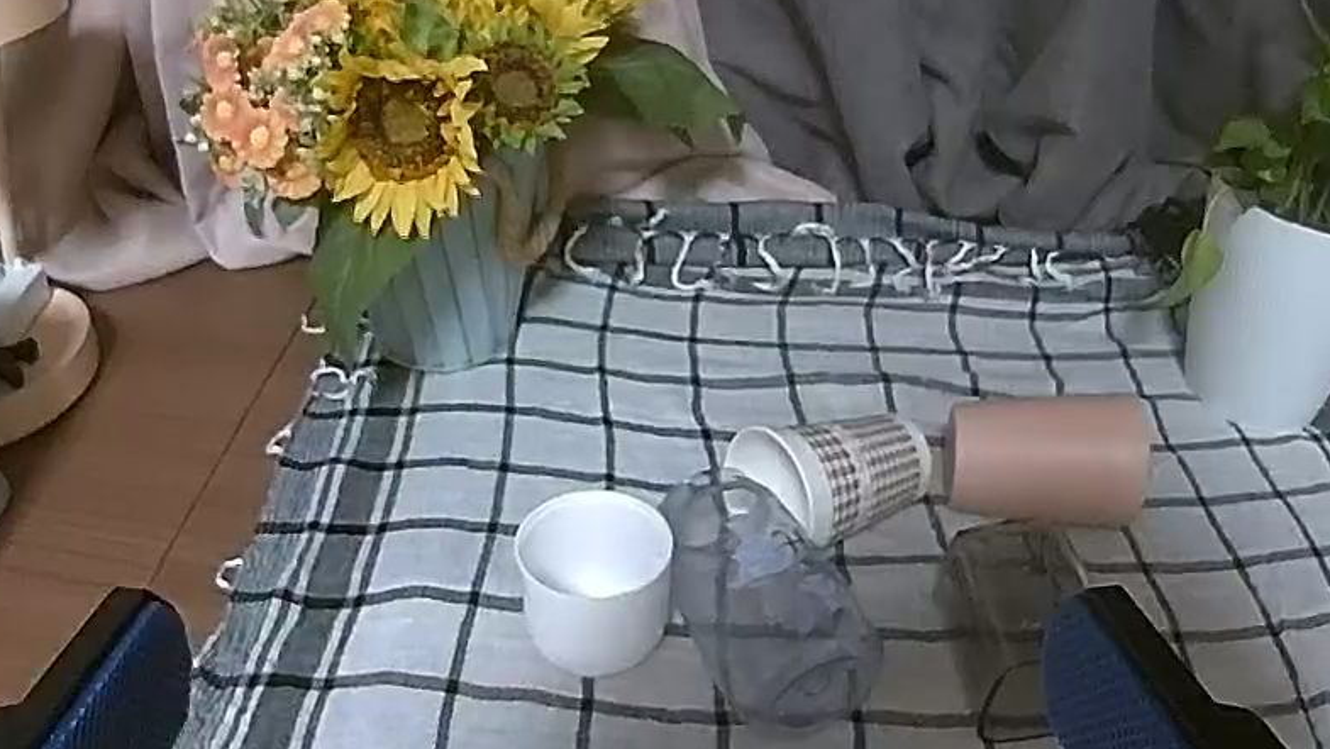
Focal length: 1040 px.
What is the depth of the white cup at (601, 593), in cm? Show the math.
Actual span: about 8.5 cm
Endpoints: (585, 489), (614, 673)
Span in the image = sqrt((614 - 585)^2 + (673 - 489)^2) = 186 px
Distance from the camera = focal length * actual span / span in the image = 1040 * 8.5 / 186 = 47.5 cm
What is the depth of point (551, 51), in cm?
53.5
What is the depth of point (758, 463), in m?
0.52
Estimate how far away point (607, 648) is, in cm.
43.7
